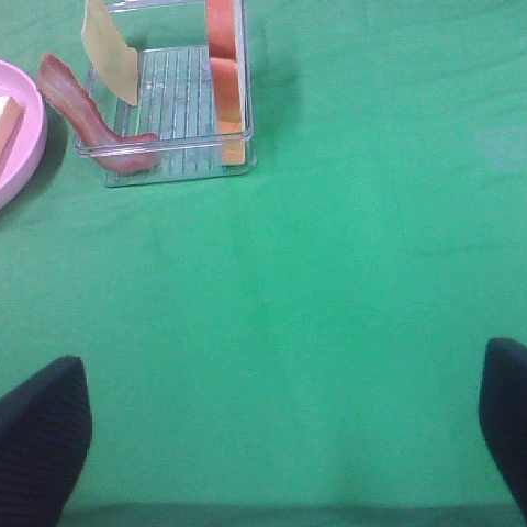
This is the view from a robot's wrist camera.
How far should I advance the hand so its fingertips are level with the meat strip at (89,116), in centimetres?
Around 32.4 centimetres forward.
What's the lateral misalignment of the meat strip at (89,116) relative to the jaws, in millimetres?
It's 135 millimetres left.
